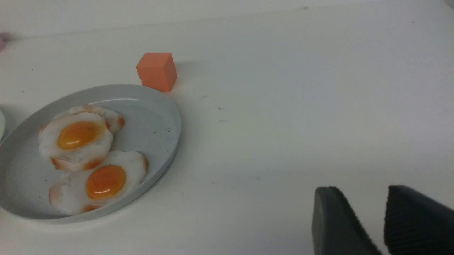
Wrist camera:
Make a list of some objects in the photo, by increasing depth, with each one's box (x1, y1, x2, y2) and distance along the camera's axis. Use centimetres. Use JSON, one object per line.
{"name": "fried egg", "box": [49, 151, 148, 215], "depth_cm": 29.7}
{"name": "fried egg", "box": [38, 112, 113, 171], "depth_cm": 31.7}
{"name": "gray plate", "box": [0, 85, 181, 223], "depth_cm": 34.9}
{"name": "fried egg", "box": [54, 104, 125, 134], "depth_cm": 35.0}
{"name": "orange cube", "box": [136, 53, 177, 92], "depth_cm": 37.8}

